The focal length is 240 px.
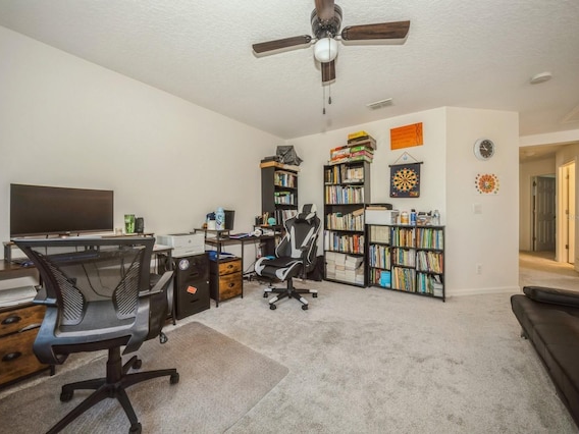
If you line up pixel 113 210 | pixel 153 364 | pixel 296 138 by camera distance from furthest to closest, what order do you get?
pixel 296 138 > pixel 113 210 > pixel 153 364

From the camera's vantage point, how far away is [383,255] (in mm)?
3556

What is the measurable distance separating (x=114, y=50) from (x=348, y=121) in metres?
3.04

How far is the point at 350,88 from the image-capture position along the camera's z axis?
281 centimetres

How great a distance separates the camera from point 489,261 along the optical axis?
3.51m

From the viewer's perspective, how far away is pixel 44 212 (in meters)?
1.86

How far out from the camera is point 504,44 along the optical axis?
2102mm

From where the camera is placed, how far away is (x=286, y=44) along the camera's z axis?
1662 mm

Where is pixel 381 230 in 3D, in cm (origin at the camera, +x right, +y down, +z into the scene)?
(131, 19, 358)

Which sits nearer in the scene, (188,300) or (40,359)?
(40,359)

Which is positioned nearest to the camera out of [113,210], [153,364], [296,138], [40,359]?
[40,359]

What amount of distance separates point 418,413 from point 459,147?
329 centimetres

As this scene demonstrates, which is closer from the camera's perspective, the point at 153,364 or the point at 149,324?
the point at 149,324

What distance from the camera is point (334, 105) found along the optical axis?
10.7ft

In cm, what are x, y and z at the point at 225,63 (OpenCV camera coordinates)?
(-62, -147, 231)

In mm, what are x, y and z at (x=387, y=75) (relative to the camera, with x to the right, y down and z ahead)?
(1008, -1462, 2576)

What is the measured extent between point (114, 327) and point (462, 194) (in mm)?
4029

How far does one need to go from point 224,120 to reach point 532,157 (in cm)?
714

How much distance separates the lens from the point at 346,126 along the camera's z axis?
163 inches

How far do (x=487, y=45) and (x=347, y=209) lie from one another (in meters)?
2.50

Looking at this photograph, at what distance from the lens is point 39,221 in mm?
1839

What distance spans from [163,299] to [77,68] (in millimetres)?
2334

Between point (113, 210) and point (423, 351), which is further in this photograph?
point (113, 210)
